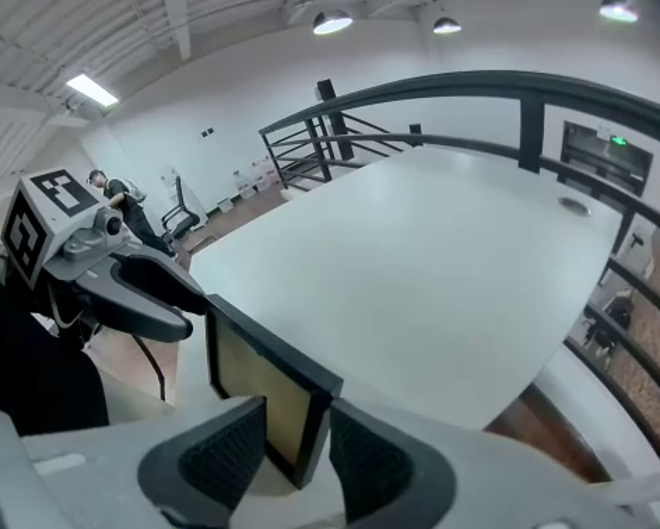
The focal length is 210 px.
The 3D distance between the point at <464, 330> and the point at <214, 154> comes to 4141 mm.
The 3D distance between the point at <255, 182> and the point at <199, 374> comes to 4045 mm.
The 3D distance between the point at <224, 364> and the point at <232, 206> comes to 3968 mm.
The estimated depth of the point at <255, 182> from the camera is 3702 mm.
